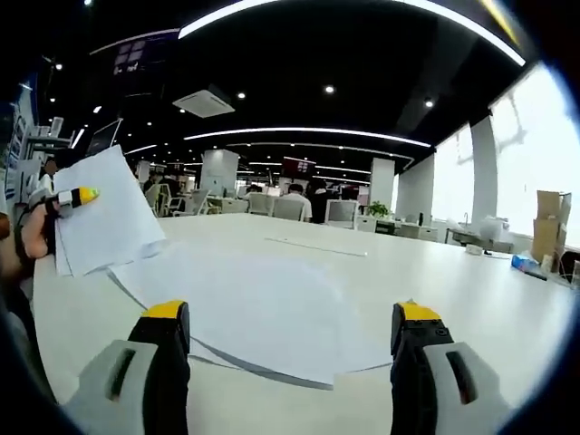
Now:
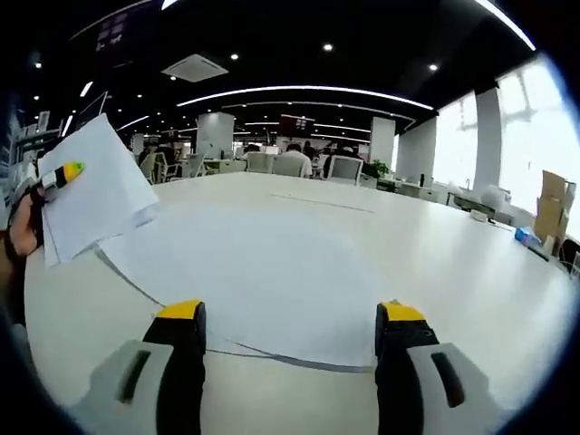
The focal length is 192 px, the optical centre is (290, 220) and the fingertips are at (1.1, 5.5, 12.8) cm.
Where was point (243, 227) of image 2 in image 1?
[244, 269]
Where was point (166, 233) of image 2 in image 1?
[174, 268]
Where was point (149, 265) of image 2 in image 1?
[160, 293]
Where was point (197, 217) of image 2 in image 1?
[202, 256]
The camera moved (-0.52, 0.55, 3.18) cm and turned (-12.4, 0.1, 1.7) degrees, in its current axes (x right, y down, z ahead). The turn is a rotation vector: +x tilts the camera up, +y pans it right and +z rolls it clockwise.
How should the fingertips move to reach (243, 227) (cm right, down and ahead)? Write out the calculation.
In image 1: (244, 269)
Lens distortion: small
Without the rotation = (244, 269) rotated by (12.4, -0.1, -1.7) degrees = (246, 228)
Parallax in x = 246 - 243 = 3 px, too small to triangulate
Estimated depth ≈ 27.9 cm
Right of the camera ≈ -7.0 cm
Down from the camera ≈ 1.2 cm
From the fingertips = (right, down, depth) - fingertips = (-7.0, 1.2, 27.9) - (1.1, 5.5, 12.8) = (-8.1, -4.3, 15.1) cm
Between the fingers? no
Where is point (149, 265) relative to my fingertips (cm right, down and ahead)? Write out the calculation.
In image 1: (160, 293)
Lens distortion: large, but it mostly cancels out here
Without the rotation = (160, 293) rotated by (12.4, -0.1, -1.7) degrees = (168, 252)
Parallax in x = 168 - 149 = 19 px
Pixels from centre = 168 - 290 = -122 px
Depth = (focal length * move right - pixels from centre * move ahead) / parallax = (192 * (-0.52) - (-122) * 3.18) / 19 = (-99.84 - (-387.96)) / 19 = 288.12 / 19 = 15.2 cm
Right of the camera ≈ -14.2 cm
Down from the camera ≈ 4.6 cm
From the fingertips = (right, down, depth) - fingertips = (-14.2, 4.6, 15.2) - (1.1, 5.5, 12.8) = (-15.3, -0.9, 2.4) cm
Between the fingers? no
